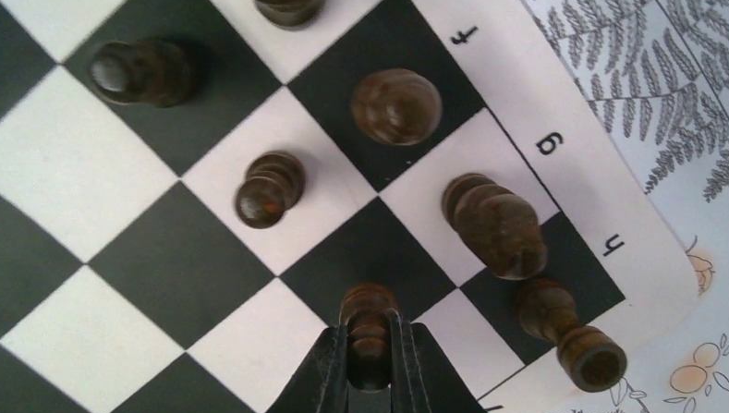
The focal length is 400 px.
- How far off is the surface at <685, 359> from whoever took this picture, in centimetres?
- Somewhere near 13.0 centimetres.
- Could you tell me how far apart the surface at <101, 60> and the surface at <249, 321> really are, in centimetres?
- It's about 7.6 centimetres.
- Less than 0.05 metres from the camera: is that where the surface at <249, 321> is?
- no
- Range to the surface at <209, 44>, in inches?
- 3.8 inches from the camera.
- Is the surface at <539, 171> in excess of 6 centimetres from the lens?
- yes
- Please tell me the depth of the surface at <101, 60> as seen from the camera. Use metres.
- 0.071 metres, roughly.
